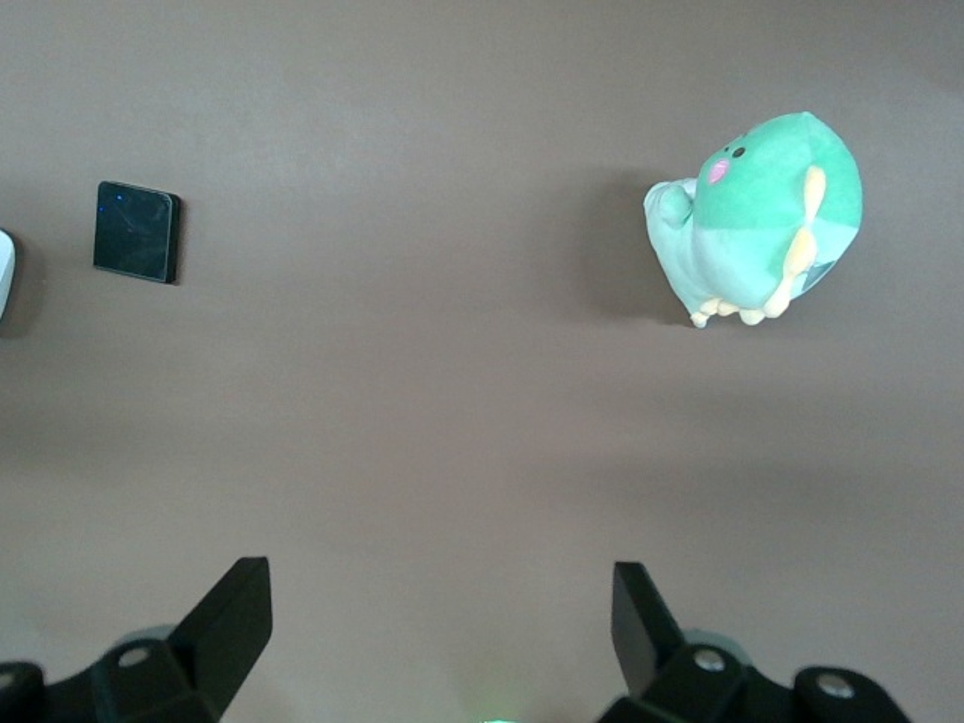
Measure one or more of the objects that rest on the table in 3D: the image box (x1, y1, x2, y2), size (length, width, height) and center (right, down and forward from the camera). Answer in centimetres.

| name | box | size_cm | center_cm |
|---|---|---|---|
| green plush toy | [643, 111, 862, 328] | [12.3, 11.3, 17.2] | [19.9, -10.2, 44.9] |

